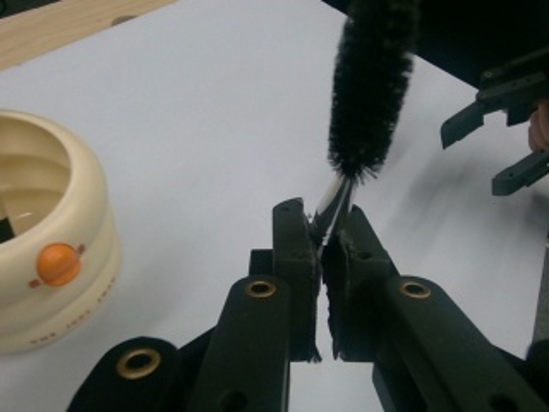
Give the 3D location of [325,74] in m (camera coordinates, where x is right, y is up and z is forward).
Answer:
(0.060, 0.156, 0.441)

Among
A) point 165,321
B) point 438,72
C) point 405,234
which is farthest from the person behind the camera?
point 438,72

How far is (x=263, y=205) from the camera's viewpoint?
0.314m

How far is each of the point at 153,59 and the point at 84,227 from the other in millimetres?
272

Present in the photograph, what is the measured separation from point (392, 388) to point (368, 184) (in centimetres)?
30.3

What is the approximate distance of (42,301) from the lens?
178 mm

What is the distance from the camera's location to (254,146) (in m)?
0.349

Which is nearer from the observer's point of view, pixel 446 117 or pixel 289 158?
pixel 289 158

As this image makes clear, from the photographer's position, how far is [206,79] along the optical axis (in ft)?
1.272

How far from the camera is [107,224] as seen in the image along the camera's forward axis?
20.4 centimetres

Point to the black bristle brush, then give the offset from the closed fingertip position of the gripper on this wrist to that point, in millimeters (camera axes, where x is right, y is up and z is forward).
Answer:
(373, 81), offset (6, 30, -48)

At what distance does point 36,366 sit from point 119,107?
0.220 m

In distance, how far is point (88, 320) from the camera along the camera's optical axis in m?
0.233

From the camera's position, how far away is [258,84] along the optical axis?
40.1cm

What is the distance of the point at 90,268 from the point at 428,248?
10.61 inches

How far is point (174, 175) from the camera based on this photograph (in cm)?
31.0

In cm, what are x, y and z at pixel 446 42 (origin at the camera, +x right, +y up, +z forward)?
(27.4, 26.0, 58.3)

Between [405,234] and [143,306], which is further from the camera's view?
[405,234]
